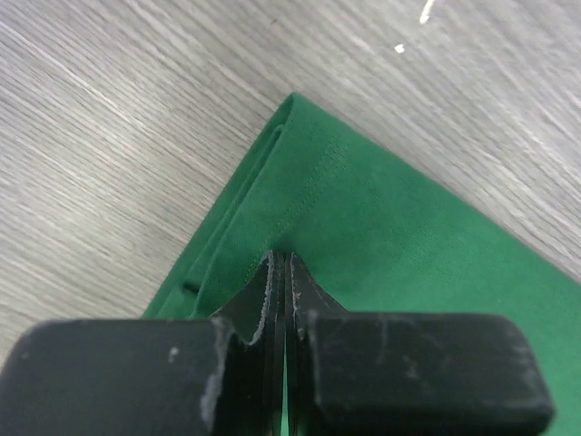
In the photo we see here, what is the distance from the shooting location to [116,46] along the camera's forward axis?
12.8 cm

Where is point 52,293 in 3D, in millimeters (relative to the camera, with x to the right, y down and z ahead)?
(-102, 31, 150)

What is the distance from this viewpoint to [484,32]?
0.460 ft

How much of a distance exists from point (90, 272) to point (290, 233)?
8.6 centimetres

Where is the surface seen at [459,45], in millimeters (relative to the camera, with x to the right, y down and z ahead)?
(67, -69, 141)

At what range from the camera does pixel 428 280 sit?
164mm

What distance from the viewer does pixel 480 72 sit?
5.68 inches

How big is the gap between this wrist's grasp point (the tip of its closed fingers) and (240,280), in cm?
2.1

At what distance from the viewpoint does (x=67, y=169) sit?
0.138m

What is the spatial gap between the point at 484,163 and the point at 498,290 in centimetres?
6.2

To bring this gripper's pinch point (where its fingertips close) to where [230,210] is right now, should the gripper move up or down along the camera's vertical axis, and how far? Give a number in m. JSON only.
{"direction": "up", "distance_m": 0.022}

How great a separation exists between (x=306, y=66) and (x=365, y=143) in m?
0.038

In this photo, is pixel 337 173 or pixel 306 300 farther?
pixel 337 173

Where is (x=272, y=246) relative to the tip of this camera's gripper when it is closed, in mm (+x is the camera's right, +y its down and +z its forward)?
(-5, -7, 3)

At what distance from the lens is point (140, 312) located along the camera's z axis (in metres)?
0.157

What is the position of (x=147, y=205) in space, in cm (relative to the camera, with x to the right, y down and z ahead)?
(-5.9, -0.6, 14.5)

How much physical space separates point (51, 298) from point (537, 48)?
9.00 inches

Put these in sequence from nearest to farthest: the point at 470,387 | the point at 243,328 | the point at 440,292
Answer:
the point at 470,387, the point at 243,328, the point at 440,292

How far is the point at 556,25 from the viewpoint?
14.3 cm

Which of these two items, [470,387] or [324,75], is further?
[324,75]

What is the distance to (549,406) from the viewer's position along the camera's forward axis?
0.030m

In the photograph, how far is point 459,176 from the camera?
0.155 meters

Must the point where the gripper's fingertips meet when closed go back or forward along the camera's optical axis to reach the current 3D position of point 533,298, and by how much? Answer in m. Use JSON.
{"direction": "forward", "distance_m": 0.023}

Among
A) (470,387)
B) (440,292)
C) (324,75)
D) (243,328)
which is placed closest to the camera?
(470,387)

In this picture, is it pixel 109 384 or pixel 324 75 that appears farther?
pixel 324 75

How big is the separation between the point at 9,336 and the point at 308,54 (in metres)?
0.173

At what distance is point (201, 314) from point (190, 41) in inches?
4.30
